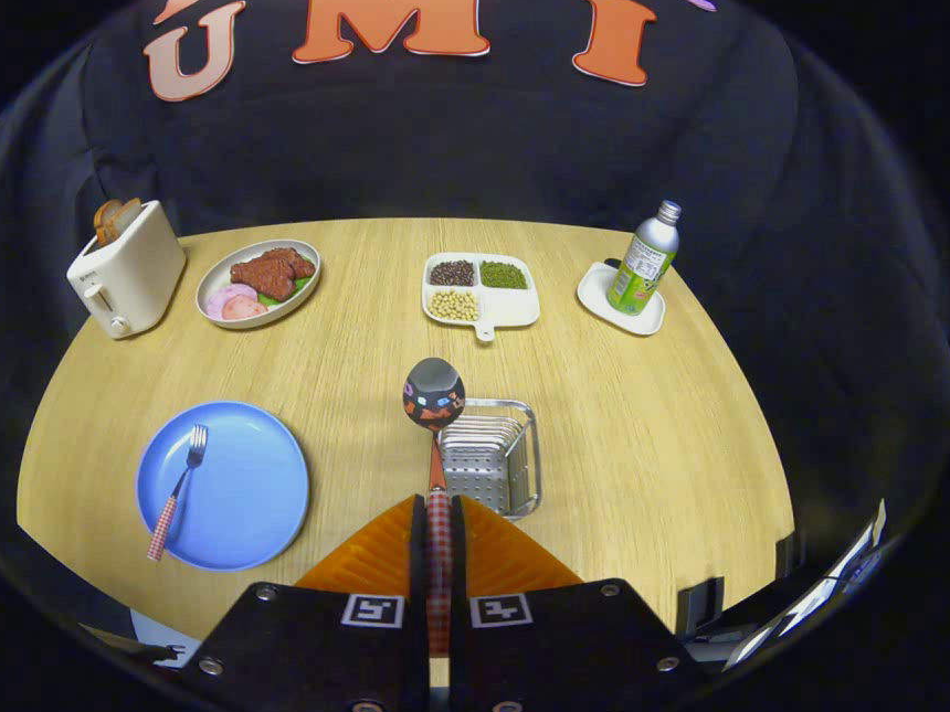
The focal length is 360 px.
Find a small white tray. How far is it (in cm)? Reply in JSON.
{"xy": [510, 309], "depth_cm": 43.6}
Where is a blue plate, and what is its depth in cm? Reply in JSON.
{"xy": [240, 511], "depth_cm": 26.8}
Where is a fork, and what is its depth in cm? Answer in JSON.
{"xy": [201, 431], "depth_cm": 31.7}
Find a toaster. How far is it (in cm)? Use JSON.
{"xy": [147, 271], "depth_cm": 38.9}
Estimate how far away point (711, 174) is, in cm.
50.7
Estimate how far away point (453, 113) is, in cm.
49.6
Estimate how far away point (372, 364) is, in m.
0.395
